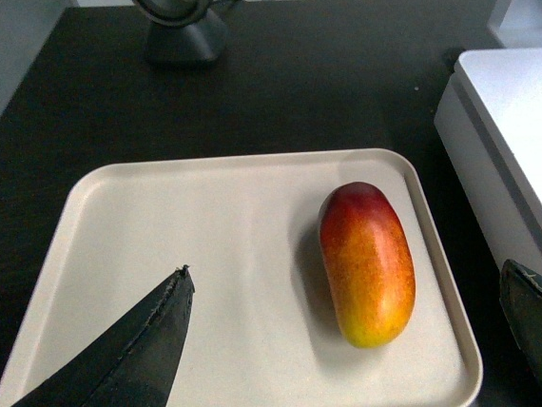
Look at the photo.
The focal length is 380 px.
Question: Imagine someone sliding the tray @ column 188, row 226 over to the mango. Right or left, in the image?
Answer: Right

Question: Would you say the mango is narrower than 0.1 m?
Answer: Yes

